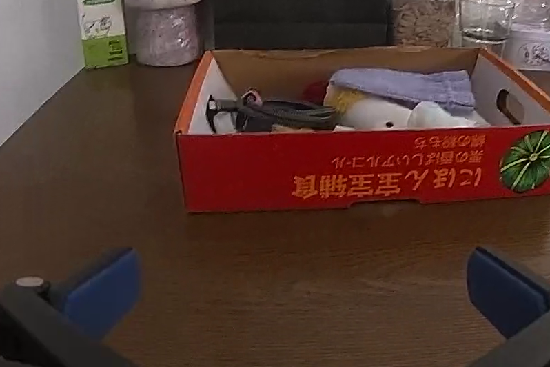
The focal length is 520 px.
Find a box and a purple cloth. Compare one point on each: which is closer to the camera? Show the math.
Box: at (239, 171), depth ≈ 39.1 cm
Purple cloth: at (449, 90), depth ≈ 50.8 cm
Comparison: 39.1 < 50.8
Answer: box
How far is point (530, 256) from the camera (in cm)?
34.8
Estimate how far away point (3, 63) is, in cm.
87.2
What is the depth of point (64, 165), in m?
0.48
